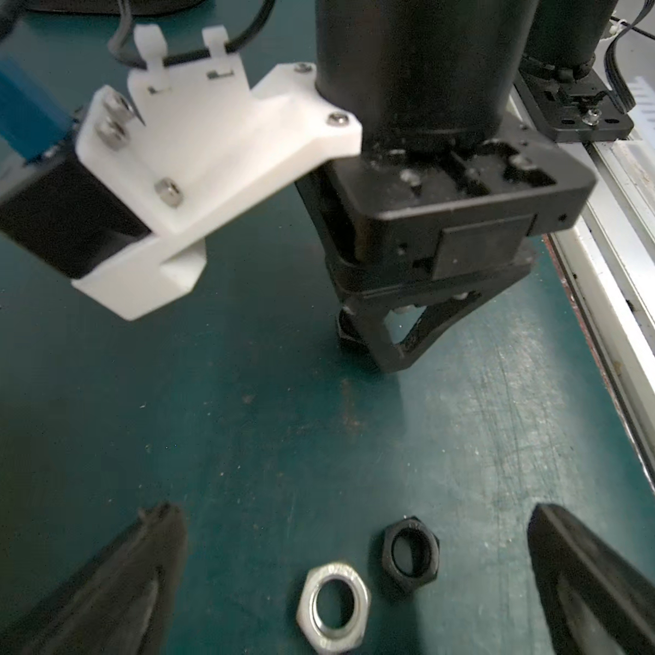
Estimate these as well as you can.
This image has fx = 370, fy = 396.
- To drag the black nut at x=408, y=528 across to the shiny silver nut at x=321, y=631, does it go up or down in the image?
A. down
B. up
- A
- In this photo, is the black nut at x=408, y=528 on the left or the right side of the gripper?
A. left
B. right
- B
- Determine whether the gripper lies to the right or left of the shiny silver nut at x=321, y=631 in image coordinates.
A. right
B. left
- A
